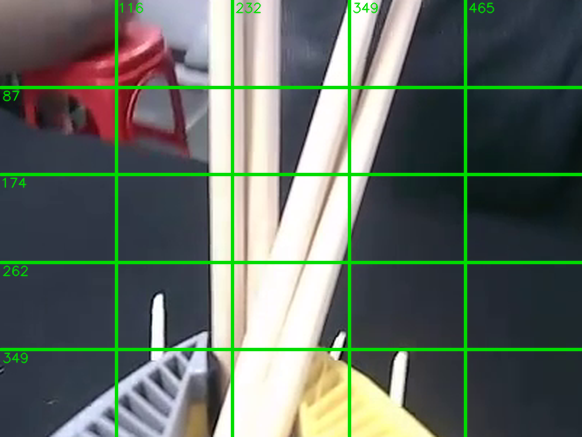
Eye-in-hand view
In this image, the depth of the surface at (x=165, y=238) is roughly 40 centimetres.
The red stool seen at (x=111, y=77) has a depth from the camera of 135 centimetres.
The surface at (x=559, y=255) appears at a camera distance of 41 centimetres.
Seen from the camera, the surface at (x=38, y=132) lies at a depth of 50 centimetres.
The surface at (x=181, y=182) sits 45 centimetres from the camera.
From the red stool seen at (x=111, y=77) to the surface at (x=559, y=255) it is 112 centimetres.
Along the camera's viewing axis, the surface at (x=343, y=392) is 11 centimetres out.
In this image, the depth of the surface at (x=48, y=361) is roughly 32 centimetres.
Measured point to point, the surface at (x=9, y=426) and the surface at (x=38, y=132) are 27 centimetres apart.
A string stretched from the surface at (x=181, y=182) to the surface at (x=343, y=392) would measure 36 centimetres.
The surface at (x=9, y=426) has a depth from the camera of 29 centimetres.
